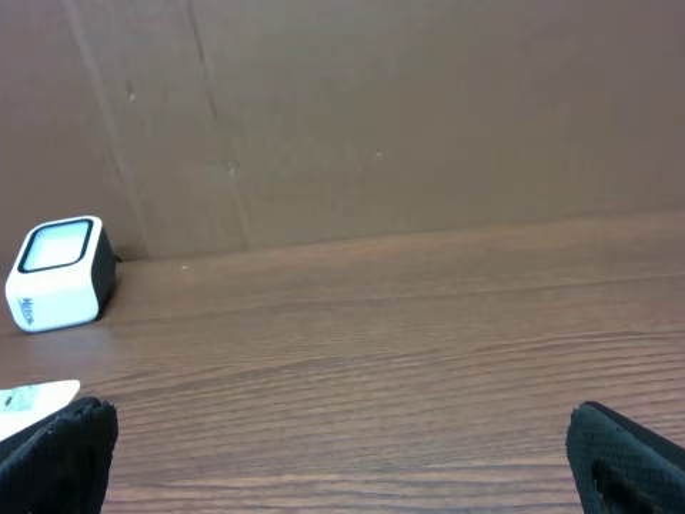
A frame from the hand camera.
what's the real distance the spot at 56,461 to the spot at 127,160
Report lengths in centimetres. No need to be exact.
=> 60 centimetres.
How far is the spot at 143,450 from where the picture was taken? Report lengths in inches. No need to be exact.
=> 13 inches.
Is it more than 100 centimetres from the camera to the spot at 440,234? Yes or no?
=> No.
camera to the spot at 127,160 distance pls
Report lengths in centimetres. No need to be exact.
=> 61 centimetres.
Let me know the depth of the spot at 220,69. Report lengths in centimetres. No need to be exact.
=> 56 centimetres.
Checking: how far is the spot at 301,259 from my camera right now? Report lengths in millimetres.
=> 604 millimetres.
